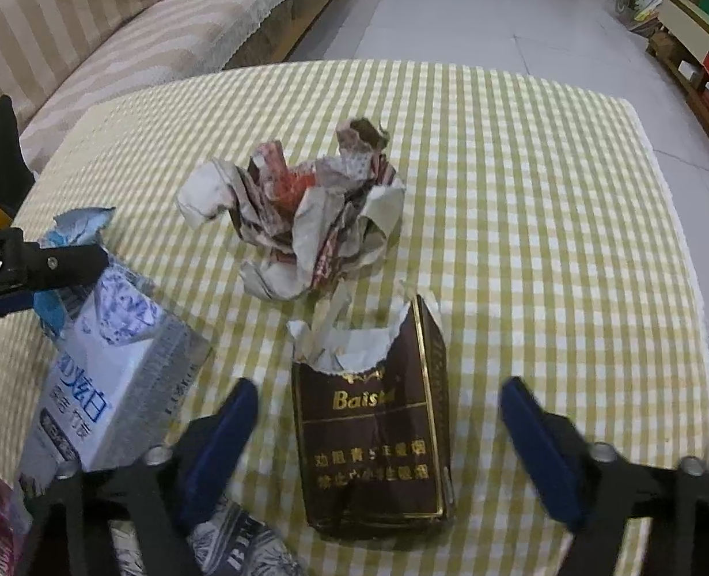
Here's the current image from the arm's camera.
> Which of the white toothpaste box seen at x=106, y=387 and the surface at x=580, y=561 is the camera farther from? Answer in a sentence.
Comparing the white toothpaste box seen at x=106, y=387 with the surface at x=580, y=561, the object at greater depth is the white toothpaste box seen at x=106, y=387.
> How far from the camera would you say the crumpled paper ball seen at x=302, y=220 is? Answer in a sentence.
From the viewpoint of this photo, the crumpled paper ball seen at x=302, y=220 is 117 millimeters away.
> Using depth, how far is the torn brown cigarette pack seen at x=377, y=433 from the crumpled paper ball seen at x=302, y=220? Answer in a sentence.
The crumpled paper ball seen at x=302, y=220 lies at a distance from the torn brown cigarette pack seen at x=377, y=433 of about 73 millimeters.
> the camera and the printed paper cup seen at x=245, y=565 more than 200 millimeters apart? Reply YES or NO.
NO
> For this image, is the camera closer to the torn brown cigarette pack seen at x=377, y=433 or not, when compared with the surface at x=97, y=159? Reply YES or NO.
YES
> Which is at less depth: the surface at x=577, y=376 or the surface at x=398, y=514? Answer in a sentence.
Of the surface at x=398, y=514 and the surface at x=577, y=376, the one nearer the lens is the surface at x=398, y=514.
> How far back from the surface at x=541, y=301 is the surface at x=176, y=117 along the optical axis? Answer in a sentence.
Seen from the camera, the surface at x=176, y=117 lies further off than the surface at x=541, y=301 by about 93 millimeters.
